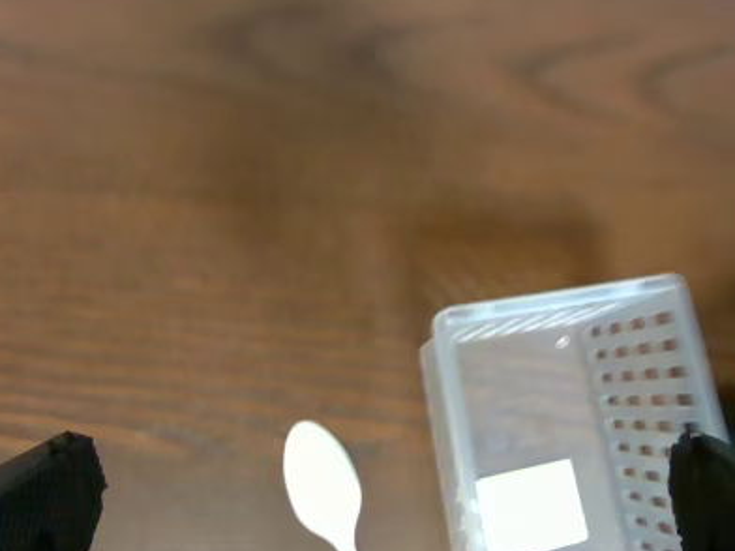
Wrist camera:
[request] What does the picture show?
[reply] A white spoon and a translucent plastic basket sit on a brown wood-grain surface, with dark gripper fingers at the lower left and right edges.
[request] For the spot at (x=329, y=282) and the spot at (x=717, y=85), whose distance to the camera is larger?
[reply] the spot at (x=717, y=85)
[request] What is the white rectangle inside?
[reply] The white rectangle is inside the translucent plastic basket.
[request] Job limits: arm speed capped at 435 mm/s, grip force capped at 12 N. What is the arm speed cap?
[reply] 435 mm/s
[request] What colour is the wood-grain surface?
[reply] The surface is brown.
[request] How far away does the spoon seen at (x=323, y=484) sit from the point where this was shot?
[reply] about 13.3 inches
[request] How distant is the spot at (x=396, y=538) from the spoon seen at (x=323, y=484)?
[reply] about 2.0 inches
